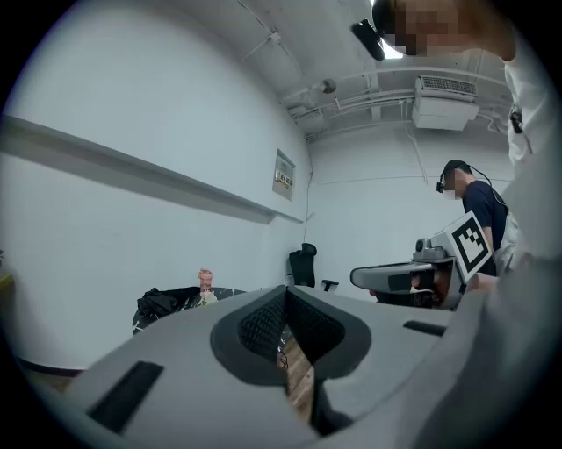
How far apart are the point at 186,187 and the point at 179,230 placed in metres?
0.30

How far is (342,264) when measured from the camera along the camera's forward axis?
165.8cm

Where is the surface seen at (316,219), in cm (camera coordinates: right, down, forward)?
(52.1, -4.4, 197.8)

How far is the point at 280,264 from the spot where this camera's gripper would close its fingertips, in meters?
1.57

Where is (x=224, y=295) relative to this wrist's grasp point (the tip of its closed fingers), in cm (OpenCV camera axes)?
(-40.9, 45.7, 69.7)

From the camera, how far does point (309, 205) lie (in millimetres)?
2074

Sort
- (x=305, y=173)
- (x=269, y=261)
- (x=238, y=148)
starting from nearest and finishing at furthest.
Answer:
1. (x=238, y=148)
2. (x=269, y=261)
3. (x=305, y=173)

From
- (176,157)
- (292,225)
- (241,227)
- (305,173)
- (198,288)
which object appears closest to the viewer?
(176,157)

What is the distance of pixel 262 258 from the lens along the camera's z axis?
1.46m

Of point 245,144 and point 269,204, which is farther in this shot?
point 269,204

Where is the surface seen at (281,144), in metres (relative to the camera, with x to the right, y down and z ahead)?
(-0.011, -0.967, 1.492)

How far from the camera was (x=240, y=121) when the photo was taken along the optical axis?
96.7cm

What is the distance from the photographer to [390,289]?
113 mm

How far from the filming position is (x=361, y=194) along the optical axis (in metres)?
1.65

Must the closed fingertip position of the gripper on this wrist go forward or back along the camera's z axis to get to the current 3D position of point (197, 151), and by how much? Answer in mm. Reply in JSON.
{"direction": "forward", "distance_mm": 593}

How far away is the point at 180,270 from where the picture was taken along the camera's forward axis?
74.7 cm

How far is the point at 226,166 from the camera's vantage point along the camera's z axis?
892 mm

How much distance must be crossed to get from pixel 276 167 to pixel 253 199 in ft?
1.88

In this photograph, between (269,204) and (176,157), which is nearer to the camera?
(176,157)

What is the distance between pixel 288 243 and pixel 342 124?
2198mm

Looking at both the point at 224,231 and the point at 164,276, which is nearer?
the point at 164,276

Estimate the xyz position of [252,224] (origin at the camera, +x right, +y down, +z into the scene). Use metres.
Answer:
(-0.307, 0.025, 1.339)

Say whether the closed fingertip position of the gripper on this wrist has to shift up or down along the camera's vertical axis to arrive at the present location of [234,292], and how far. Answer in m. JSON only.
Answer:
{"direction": "down", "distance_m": 0.472}

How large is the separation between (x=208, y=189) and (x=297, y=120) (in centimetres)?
181.0

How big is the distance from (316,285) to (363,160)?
6.507 ft

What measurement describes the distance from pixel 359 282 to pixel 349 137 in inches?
96.84

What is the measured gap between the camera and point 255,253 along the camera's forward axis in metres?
1.37
